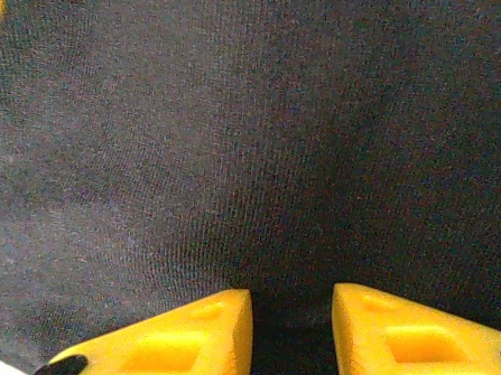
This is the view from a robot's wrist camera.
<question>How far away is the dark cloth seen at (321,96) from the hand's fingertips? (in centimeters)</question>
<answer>about 4.7 cm</answer>
